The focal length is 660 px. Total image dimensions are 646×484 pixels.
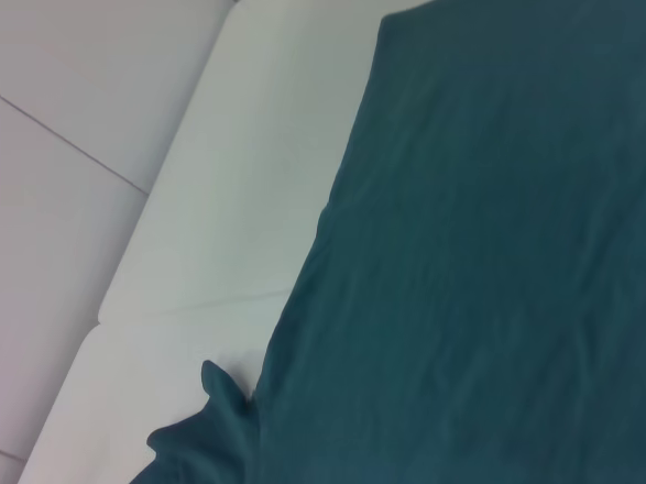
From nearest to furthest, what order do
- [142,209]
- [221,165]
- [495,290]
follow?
[495,290] → [221,165] → [142,209]

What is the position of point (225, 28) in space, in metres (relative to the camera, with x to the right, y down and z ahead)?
(-0.154, -0.337, 1.053)

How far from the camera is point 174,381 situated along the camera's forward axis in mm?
638

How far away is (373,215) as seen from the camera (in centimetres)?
55.1

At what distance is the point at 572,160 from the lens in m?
0.437

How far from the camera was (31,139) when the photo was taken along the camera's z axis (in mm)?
845

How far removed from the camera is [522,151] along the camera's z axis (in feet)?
1.549

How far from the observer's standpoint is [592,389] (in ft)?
1.146

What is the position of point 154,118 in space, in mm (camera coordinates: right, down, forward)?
(-243, -179, 965)

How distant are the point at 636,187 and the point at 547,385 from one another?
129 millimetres

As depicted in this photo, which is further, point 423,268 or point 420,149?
point 420,149

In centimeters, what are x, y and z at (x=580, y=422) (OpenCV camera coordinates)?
(13.2, 9.3, 34.5)

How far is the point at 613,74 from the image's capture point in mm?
451

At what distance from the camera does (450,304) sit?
1.461 feet

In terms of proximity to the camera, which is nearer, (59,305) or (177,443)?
(177,443)

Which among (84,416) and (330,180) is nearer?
(330,180)

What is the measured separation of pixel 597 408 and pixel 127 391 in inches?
19.30

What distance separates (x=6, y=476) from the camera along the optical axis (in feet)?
2.559

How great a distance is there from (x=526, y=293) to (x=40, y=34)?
736 millimetres

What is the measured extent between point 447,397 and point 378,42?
0.402m

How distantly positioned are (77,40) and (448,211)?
25.18 inches

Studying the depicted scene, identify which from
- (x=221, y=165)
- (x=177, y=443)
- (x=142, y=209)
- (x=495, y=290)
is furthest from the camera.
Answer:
(x=142, y=209)

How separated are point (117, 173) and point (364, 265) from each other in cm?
51.6
